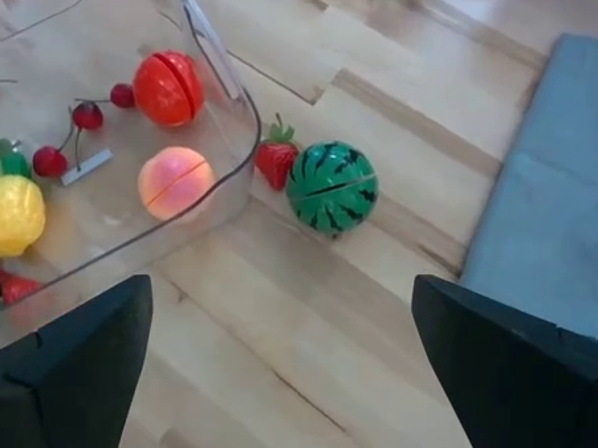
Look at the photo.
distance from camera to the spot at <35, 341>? In this image, the depth of the spot at <35, 341> is roughly 6.6 centimeters.
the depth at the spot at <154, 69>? From where the picture was taken, the spot at <154, 69> is about 29.7 centimeters away.
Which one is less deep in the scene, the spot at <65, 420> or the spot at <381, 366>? Between the spot at <65, 420> and the spot at <381, 366>, the one more in the foreground is the spot at <65, 420>.
